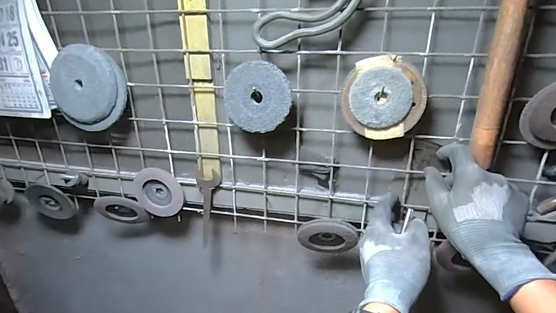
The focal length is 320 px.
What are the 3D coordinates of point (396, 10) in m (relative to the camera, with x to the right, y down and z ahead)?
(0.148, -0.182, 0.405)

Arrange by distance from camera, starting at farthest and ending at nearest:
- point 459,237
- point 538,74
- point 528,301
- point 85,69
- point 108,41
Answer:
1. point 108,41
2. point 85,69
3. point 538,74
4. point 459,237
5. point 528,301

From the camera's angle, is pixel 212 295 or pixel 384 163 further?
pixel 212 295

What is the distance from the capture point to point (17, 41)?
18.51 inches

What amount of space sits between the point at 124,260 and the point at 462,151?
724 millimetres

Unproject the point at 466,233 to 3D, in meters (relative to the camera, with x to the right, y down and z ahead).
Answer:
(0.207, 0.084, 0.355)

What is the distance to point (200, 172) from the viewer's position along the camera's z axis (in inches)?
21.73

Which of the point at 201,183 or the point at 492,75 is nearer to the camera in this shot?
the point at 492,75

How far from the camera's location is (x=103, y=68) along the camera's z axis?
0.476m

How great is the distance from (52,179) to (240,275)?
1.374ft

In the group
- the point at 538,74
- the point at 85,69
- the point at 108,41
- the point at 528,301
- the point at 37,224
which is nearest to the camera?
the point at 528,301

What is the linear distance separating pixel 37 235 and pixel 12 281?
0.175 meters

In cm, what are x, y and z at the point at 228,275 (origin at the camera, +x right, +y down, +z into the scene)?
(-10.6, 25.6, 69.7)

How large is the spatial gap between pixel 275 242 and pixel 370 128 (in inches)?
12.44

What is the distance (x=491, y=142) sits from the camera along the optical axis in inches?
15.58

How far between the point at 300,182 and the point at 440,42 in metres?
0.278

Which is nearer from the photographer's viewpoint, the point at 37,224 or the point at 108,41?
the point at 108,41

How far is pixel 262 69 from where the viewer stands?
17.17 inches

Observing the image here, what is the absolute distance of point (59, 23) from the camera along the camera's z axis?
55.3 centimetres

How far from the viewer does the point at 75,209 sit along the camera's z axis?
0.649 metres

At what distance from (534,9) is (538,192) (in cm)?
24.9

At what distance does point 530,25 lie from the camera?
37.4cm

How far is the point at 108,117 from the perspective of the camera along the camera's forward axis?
0.502m
